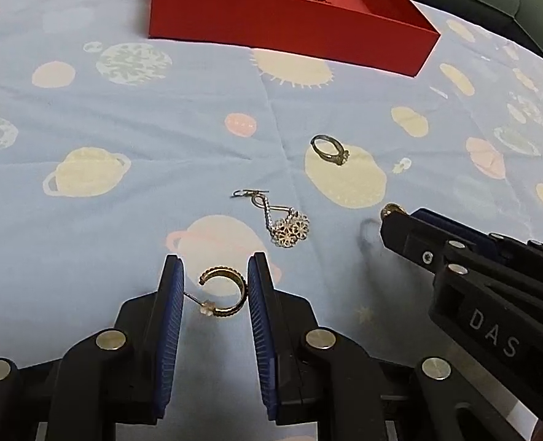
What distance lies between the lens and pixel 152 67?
227mm

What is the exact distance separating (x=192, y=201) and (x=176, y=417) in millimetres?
101

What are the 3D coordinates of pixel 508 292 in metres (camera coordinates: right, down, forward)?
(0.075, 0.024, 0.101)

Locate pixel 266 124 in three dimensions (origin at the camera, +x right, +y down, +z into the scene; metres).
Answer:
(-0.002, -0.058, 0.226)

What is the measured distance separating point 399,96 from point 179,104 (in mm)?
181

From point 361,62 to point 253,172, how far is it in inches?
6.44

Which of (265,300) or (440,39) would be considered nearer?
(265,300)

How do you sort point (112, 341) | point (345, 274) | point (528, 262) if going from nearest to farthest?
point (112, 341) → point (528, 262) → point (345, 274)

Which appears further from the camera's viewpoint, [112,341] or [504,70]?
[504,70]

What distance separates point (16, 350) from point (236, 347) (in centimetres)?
9.1

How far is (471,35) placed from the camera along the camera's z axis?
452 millimetres

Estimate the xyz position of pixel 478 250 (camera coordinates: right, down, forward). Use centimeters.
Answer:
(9.0, 1.5, 14.8)

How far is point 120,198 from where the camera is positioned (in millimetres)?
172

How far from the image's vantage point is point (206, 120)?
215 millimetres

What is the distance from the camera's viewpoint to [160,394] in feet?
0.23

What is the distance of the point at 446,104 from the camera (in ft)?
1.01

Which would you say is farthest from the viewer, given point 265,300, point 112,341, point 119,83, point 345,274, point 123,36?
point 123,36

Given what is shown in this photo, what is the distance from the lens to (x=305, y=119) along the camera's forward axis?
0.784 feet

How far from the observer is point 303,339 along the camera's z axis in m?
0.08

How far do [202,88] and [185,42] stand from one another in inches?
2.19

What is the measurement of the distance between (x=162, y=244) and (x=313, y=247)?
73mm

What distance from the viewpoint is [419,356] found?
17.3 centimetres

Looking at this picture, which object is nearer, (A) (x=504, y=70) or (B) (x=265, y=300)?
(B) (x=265, y=300)
